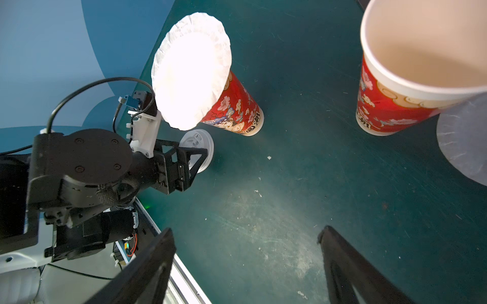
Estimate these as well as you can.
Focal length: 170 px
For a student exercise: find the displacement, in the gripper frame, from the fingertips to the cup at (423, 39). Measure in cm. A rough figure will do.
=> 11 to the right, 10 up and 6 forward
